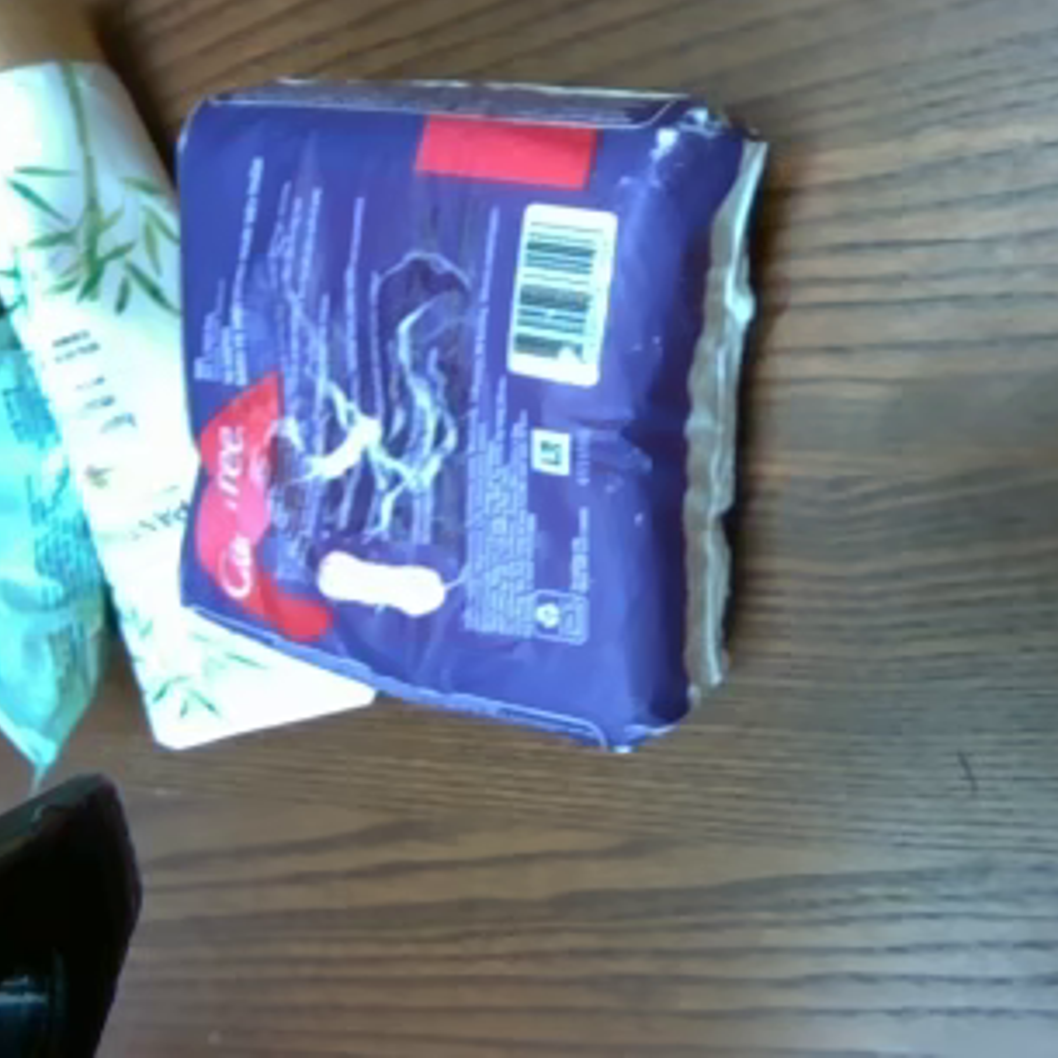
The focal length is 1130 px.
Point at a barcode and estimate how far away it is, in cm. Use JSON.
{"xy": [560, 306], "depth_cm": 21.7}
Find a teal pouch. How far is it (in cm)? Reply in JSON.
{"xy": [22, 570], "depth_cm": 30.2}
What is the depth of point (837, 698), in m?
0.27
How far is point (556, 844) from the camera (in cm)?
30.3
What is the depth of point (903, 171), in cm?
24.4
